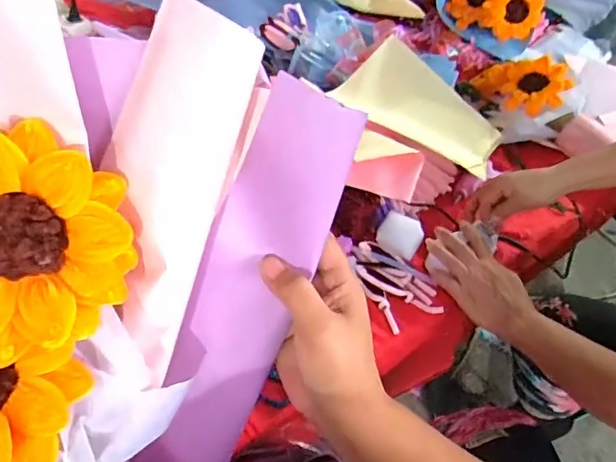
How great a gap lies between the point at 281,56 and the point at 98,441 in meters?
0.773

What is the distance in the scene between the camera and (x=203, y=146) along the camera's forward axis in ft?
0.925

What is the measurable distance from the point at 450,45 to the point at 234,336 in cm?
90.4

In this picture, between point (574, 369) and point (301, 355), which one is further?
point (574, 369)

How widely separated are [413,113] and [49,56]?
65.6 centimetres

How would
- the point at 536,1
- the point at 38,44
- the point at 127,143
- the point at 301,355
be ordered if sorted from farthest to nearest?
the point at 536,1, the point at 301,355, the point at 127,143, the point at 38,44

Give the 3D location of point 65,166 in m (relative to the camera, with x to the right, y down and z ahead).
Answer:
(-0.120, -0.032, 0.253)

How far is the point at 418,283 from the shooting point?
2.236 feet

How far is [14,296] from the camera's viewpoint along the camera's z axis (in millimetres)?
250

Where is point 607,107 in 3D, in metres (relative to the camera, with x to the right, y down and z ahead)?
(0.617, -0.256, 1.069)

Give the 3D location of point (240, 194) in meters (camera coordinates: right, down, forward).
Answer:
(-0.043, -0.023, 0.325)

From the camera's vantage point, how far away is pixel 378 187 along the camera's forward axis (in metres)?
0.705

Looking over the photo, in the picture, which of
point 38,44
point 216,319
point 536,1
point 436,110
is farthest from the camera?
point 536,1

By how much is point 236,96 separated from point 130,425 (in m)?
0.200

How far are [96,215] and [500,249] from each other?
2.071 ft

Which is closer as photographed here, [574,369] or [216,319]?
[216,319]

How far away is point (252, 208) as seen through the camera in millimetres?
325

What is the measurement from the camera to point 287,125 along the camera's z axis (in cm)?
29.5

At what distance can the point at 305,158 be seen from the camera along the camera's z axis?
0.303 m

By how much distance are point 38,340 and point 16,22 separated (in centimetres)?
15.3

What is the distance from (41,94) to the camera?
255 millimetres

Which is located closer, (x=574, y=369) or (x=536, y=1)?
(x=574, y=369)

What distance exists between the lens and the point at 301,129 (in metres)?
0.296
